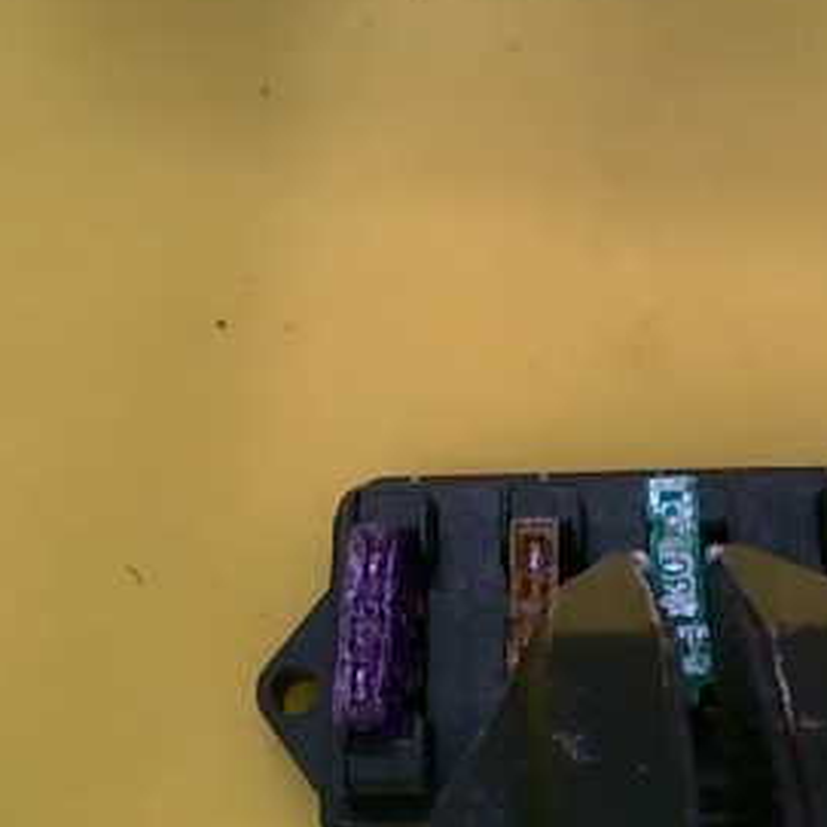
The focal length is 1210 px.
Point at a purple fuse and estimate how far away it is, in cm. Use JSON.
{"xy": [382, 559], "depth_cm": 12.3}
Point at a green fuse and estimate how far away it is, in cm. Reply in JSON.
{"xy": [669, 492], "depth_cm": 12.8}
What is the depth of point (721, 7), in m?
0.179
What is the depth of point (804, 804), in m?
0.066
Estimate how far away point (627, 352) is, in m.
0.158
